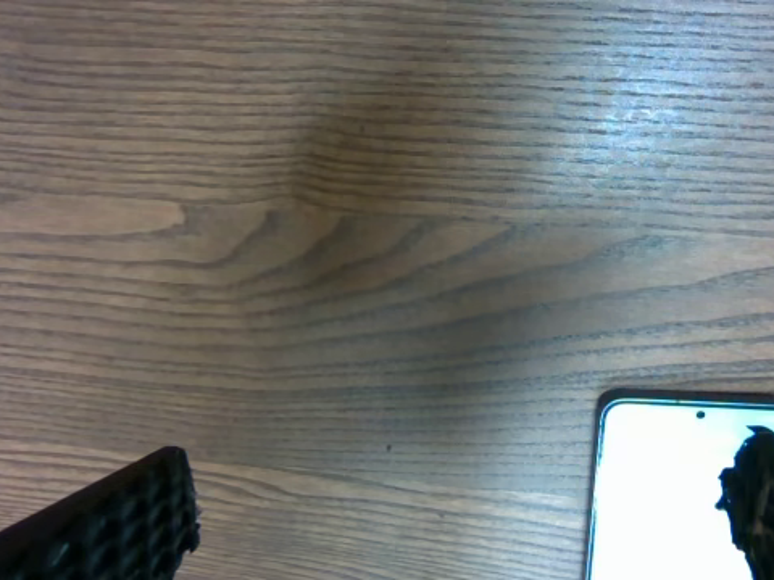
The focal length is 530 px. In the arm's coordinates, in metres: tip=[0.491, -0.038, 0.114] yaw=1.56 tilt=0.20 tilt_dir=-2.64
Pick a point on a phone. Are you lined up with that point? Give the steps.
Phone: pixel (669, 434)
Where the gripper would land: (476, 295)
Offset right in the image ≈ 0.080 m
Offset up in the image ≈ -0.054 m
Image right, in the arm's axes = (cos(yaw), sin(yaw)) = (cos(1.56), sin(1.56)) = (0.011, 1.000)
Image up, in the arm's axes = (-sin(yaw), cos(yaw)) = (-1.000, 0.011)
Move = offset right · image right + offset up · image up = 0.080 · (0.011, 1.000) + (-0.054) · (-1.000, 0.011) = (0.055, 0.079) m
Target = tip + move = (0.491, -0.038) + (0.055, 0.079) = (0.546, 0.041) m
Distance to move = √(0.055² + 0.079²) = 0.096 m
Lined up (within 0.02 m)? 0.096 ≥ 0.02, so no
